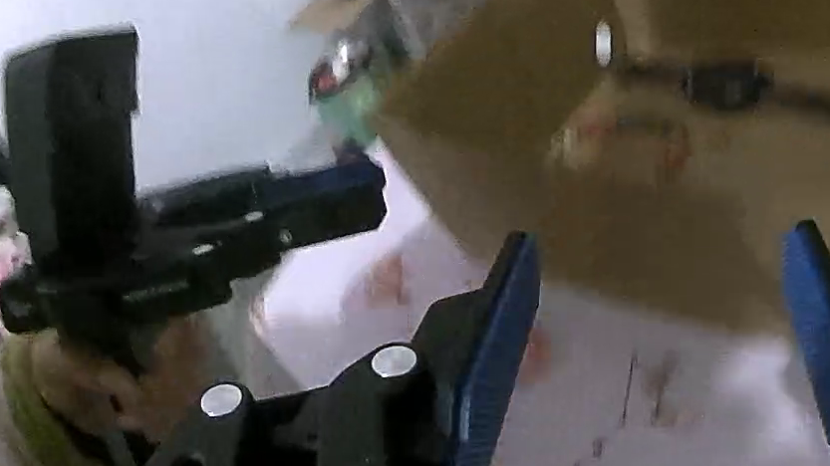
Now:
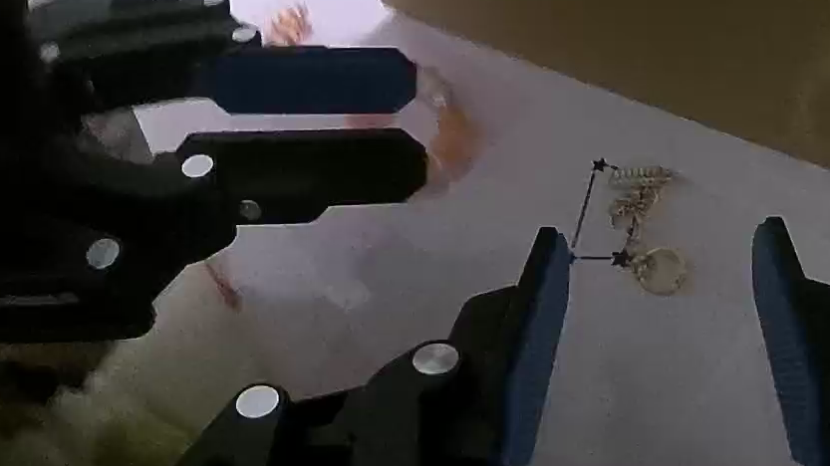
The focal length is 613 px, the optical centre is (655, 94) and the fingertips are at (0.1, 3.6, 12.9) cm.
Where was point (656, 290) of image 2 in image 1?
[680, 431]
